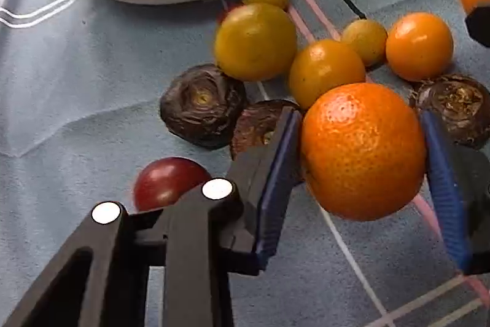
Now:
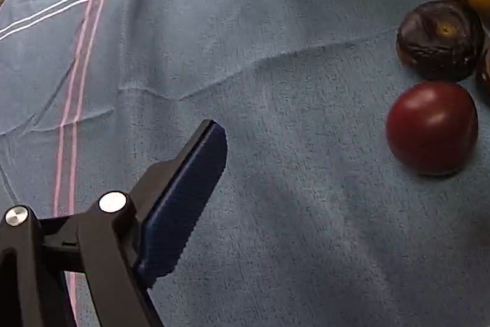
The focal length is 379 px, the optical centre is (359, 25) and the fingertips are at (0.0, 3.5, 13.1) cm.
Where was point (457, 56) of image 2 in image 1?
[209, 126]
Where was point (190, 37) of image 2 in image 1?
[28, 97]
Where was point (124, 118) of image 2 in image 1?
out of view
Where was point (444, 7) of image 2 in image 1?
[205, 73]
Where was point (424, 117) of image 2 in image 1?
[150, 196]
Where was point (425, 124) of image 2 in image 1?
[156, 200]
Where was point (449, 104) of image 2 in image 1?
[175, 182]
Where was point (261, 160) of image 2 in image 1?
[61, 217]
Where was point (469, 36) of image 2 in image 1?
[223, 105]
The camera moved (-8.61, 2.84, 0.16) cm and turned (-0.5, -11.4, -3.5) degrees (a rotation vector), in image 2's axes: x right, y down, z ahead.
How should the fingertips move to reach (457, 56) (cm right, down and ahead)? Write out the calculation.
In image 1: (209, 126)
Lens distortion: too large to triangulate
Depth by eye: about 17.5 cm
Right of the camera = (x - centre x) * depth / focal length = (457 - 359) * 17.5 / 379 = 4.5 cm
Down from the camera = (y - centre y) * depth / focal length = (56 - 25) * 17.5 / 379 = 1.4 cm
Offset = (right, down, depth) - fingertips = (4.5, 1.4, 17.5) - (0.0, 3.5, 13.1) = (4.5, -2.1, 4.4) cm
Between the fingers? no
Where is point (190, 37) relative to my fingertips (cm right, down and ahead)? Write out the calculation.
In image 1: (28, 97)
Lens distortion: too large to triangulate
Depth by eye: about 22.6 cm
Right of the camera: about -10.9 cm
Down from the camera: about 0.8 cm
Offset = (right, down, depth) - fingertips = (-10.9, 0.8, 22.6) - (0.0, 3.5, 13.1) = (-10.9, -2.7, 9.5) cm
Between the fingers? no
